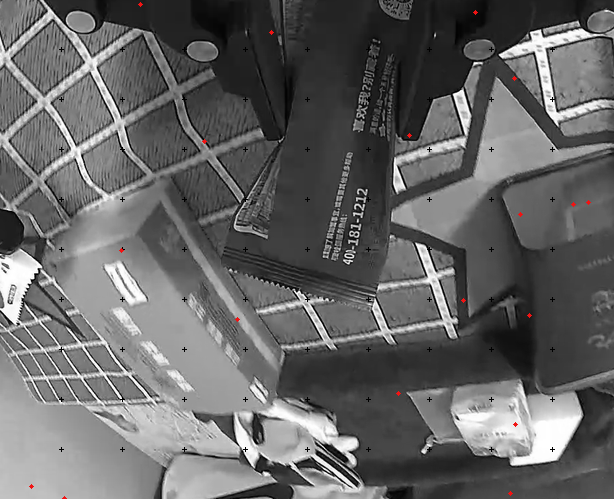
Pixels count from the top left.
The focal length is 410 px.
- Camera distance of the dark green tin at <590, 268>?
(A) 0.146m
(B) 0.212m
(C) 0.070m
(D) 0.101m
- A
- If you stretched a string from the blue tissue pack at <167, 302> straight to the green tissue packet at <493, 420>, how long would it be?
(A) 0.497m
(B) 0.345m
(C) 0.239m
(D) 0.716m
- C
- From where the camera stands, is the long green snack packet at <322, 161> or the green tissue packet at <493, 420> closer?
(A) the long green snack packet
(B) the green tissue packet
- A
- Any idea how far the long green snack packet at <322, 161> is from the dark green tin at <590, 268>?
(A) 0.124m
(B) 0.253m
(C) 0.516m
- A
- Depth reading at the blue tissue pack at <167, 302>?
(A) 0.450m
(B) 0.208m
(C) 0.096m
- B
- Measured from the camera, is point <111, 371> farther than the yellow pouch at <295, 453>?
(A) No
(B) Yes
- B
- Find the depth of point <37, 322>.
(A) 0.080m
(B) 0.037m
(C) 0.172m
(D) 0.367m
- D
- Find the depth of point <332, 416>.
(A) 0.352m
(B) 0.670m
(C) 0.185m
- A
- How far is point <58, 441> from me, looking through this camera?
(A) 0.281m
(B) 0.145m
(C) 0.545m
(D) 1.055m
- C
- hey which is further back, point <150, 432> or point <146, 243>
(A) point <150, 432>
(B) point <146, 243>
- A
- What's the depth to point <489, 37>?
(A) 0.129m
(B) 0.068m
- B
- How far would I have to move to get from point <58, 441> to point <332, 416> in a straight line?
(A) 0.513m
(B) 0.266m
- A
